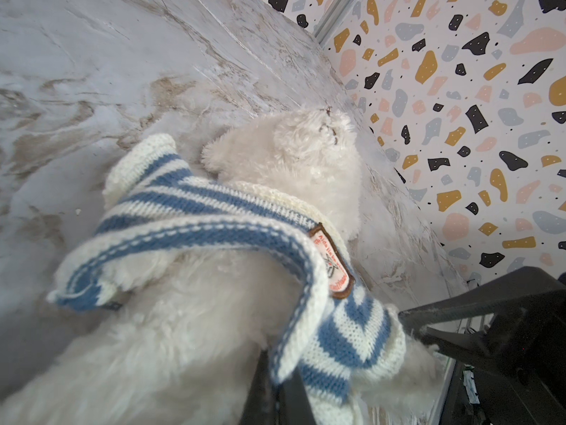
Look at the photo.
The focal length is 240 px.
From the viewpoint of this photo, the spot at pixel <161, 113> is 21.0 cm away.
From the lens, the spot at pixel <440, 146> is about 58.5 cm away.
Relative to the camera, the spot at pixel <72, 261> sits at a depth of 8.1 cm.
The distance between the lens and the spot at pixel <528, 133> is 50.0 cm.
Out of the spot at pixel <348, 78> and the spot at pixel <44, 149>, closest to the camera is the spot at pixel <44, 149>.
